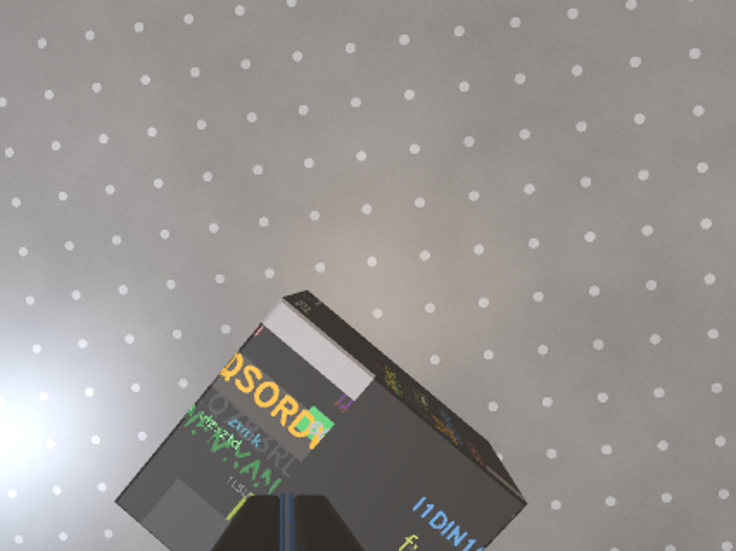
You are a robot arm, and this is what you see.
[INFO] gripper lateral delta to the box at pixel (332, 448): Right by 0.011 meters
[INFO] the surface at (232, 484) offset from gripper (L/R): Left by 0.013 meters
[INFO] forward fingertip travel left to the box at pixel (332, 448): 0.032 meters
